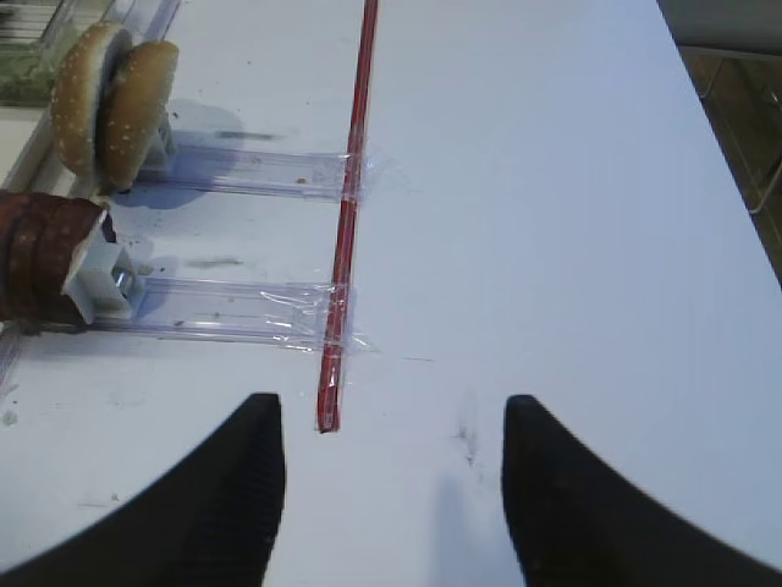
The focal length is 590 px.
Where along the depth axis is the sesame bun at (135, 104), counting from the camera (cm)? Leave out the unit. 31.4
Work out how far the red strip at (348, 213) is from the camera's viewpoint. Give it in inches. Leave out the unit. 15.0
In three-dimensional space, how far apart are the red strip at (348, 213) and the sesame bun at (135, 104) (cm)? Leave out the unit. 13.5
